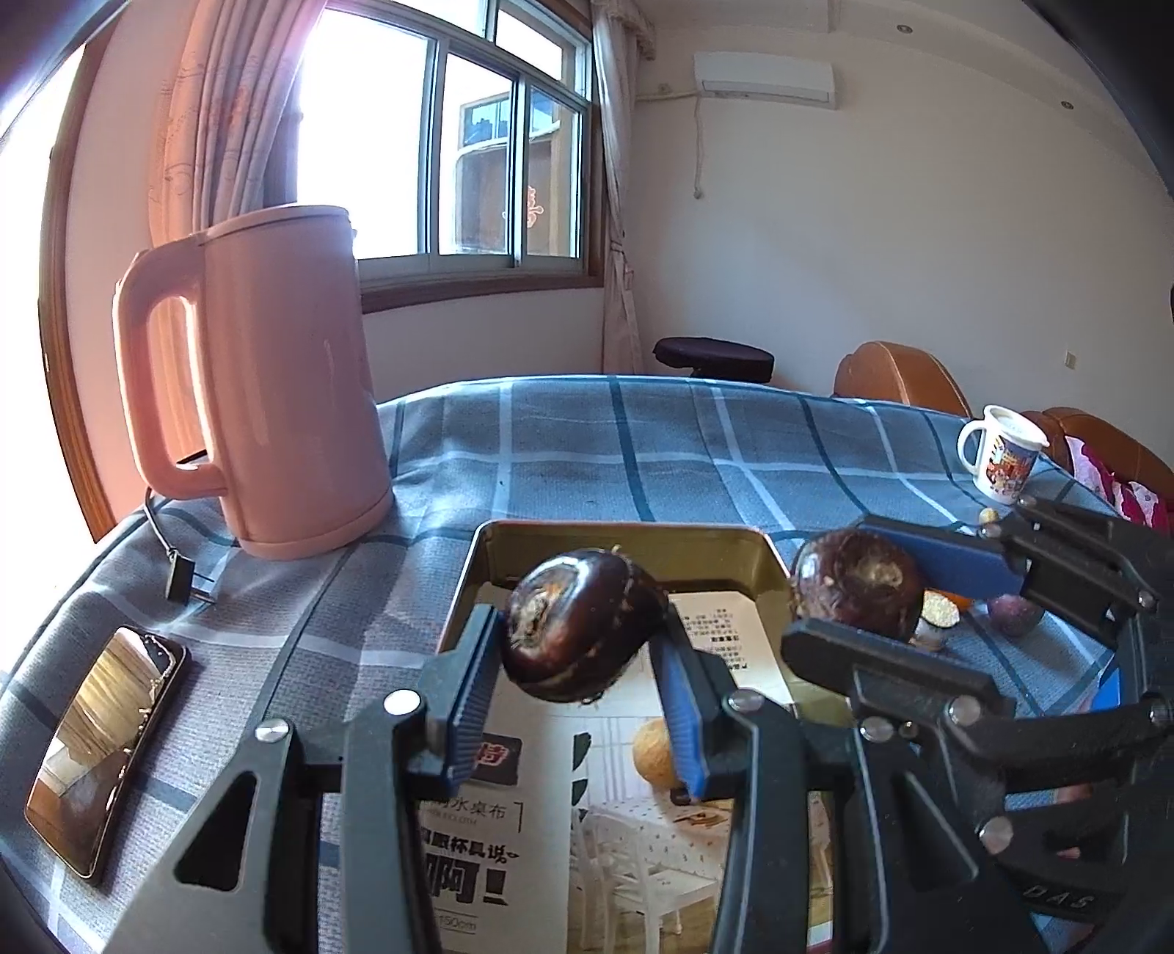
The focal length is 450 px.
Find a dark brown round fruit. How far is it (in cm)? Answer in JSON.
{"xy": [585, 610], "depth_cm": 9.9}
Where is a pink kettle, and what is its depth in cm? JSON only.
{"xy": [295, 468], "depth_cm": 25.1}
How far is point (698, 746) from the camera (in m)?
0.070
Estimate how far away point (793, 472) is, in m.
0.376
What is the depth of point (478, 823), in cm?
12.7
